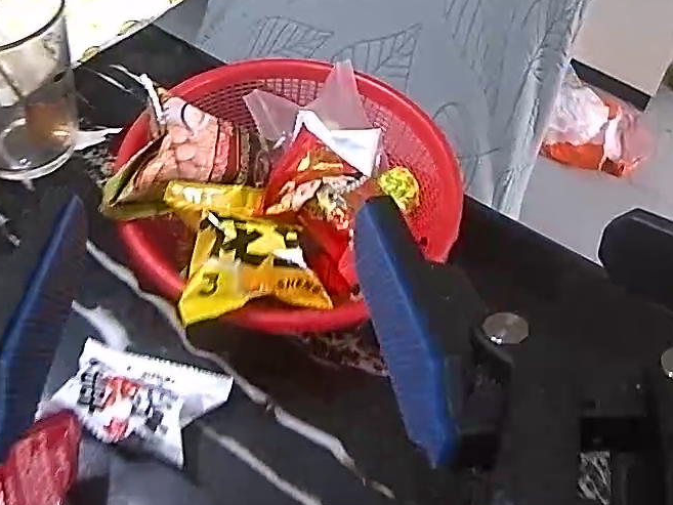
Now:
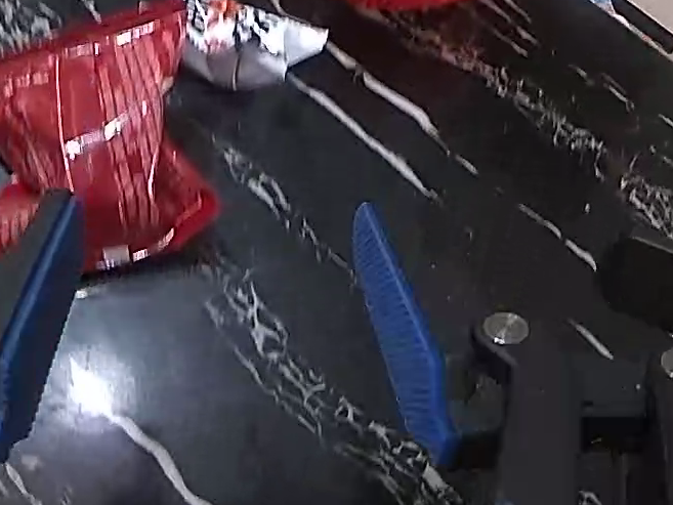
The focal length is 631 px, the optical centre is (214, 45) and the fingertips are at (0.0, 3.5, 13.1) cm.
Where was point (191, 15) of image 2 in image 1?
[88, 395]
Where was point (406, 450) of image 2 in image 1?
out of view
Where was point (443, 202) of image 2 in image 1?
out of view
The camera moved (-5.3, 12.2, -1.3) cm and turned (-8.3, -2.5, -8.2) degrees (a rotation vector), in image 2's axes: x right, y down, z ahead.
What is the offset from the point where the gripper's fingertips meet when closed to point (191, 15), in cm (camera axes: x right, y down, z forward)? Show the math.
Same point in image 1: (88, 395)
Lens distortion: too large to triangulate
Depth ≈ 27.5 cm
Right of the camera = (x − centre x) × depth ÷ focal length = (191 − 214) × 27.5 ÷ 631 = -1.0 cm
Down from the camera = (y − centre y) × depth ÷ focal length = (15 − 45) × 27.5 ÷ 631 = -1.3 cm
Offset = (right, down, depth) − fingertips = (-1.0, -1.3, 27.5) − (0.0, 3.5, 13.1) = (-1.0, -4.8, 14.4) cm
Between the fingers? no
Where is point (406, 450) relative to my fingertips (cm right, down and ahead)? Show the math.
Same point in image 1: out of view, so can't triangulate
Depth ≈ 17.4 cm
Right of the camera ≈ 6.5 cm
Down from the camera ≈ 13.7 cm
Offset = (right, down, depth) − fingertips = (6.5, 13.7, 17.4) − (0.0, 3.5, 13.1) = (6.5, 10.2, 4.3) cm
Between the fingers? no
